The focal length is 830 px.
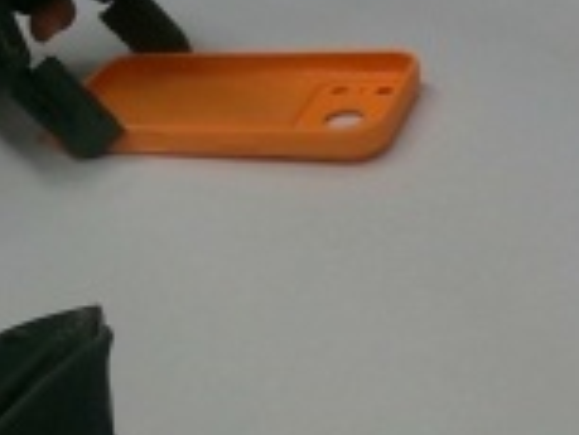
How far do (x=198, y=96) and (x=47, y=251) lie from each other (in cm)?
11.5

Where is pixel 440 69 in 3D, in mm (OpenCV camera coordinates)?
(68, -65, 370)

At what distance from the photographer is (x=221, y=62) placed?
1.292ft

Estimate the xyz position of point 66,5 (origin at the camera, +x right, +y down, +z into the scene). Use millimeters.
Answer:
(-99, -94, 395)

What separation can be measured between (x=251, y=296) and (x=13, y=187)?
0.445 feet

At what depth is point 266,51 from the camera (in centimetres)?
42.0

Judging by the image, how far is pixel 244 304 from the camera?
0.828 feet

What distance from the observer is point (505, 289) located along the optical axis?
0.236m

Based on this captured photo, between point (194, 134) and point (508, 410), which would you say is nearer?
point (508, 410)

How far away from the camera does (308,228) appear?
0.921 ft

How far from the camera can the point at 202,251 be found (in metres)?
0.280

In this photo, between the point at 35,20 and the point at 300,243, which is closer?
the point at 300,243

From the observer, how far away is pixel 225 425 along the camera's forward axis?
211 millimetres

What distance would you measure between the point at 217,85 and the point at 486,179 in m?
0.149

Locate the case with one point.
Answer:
[270,104]

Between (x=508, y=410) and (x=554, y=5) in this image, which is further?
(x=554, y=5)

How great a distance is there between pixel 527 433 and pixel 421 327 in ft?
0.159

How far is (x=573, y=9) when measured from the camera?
16.11 inches
